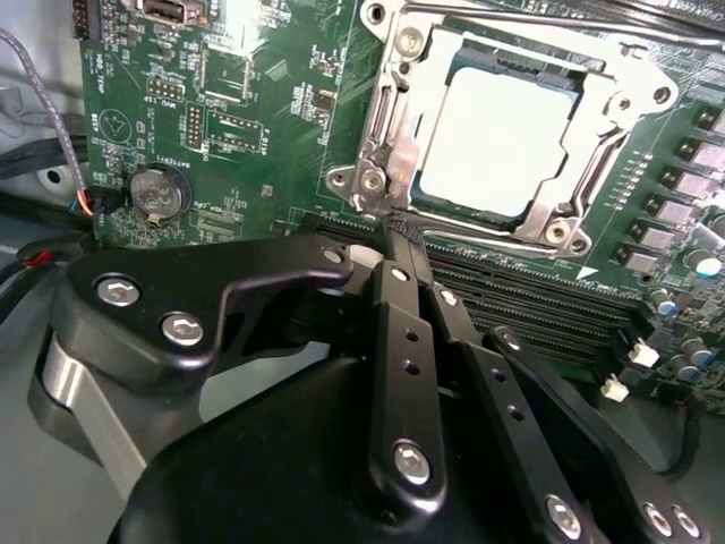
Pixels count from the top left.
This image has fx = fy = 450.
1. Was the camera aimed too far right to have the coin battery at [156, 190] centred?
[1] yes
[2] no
1
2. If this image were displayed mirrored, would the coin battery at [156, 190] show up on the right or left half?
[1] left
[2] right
2
